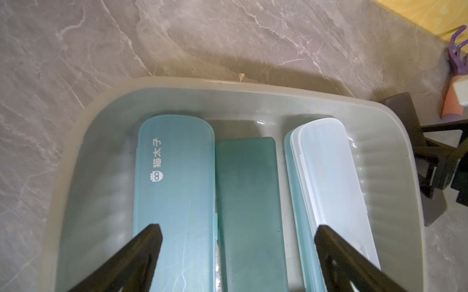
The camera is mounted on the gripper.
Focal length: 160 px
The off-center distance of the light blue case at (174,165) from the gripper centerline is six centimetres left.
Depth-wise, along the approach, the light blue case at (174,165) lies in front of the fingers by seven centimetres.
